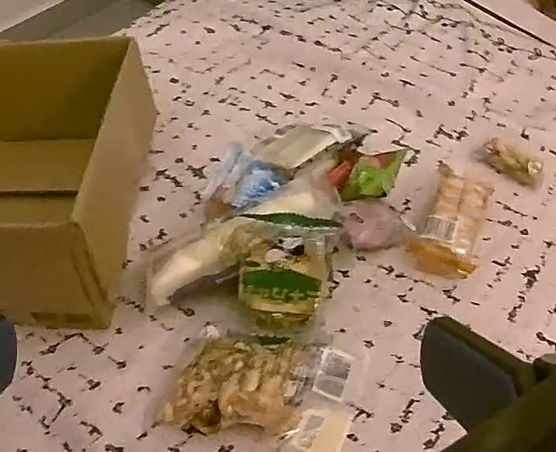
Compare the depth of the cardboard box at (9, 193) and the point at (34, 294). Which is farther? The cardboard box at (9, 193).
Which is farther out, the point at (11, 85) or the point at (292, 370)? The point at (11, 85).
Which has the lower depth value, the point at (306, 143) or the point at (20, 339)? The point at (20, 339).
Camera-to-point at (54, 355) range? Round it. ~37 centimetres.
